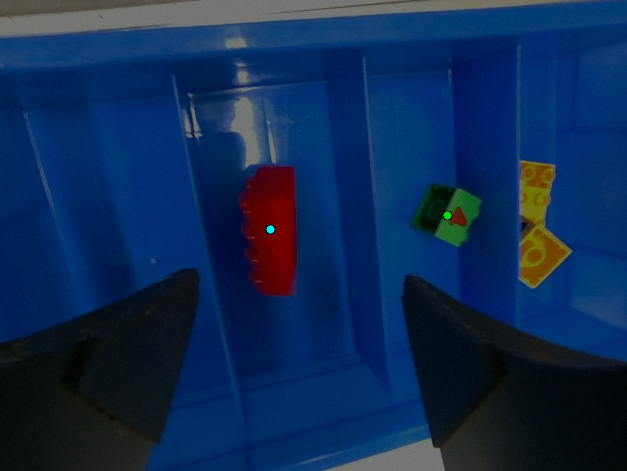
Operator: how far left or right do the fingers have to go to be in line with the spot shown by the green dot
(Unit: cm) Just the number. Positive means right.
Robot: 8.4
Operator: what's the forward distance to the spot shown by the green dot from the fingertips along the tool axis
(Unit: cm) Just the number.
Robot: 7.2
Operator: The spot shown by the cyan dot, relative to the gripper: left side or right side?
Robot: left
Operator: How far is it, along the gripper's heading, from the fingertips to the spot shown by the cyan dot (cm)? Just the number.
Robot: 3.6
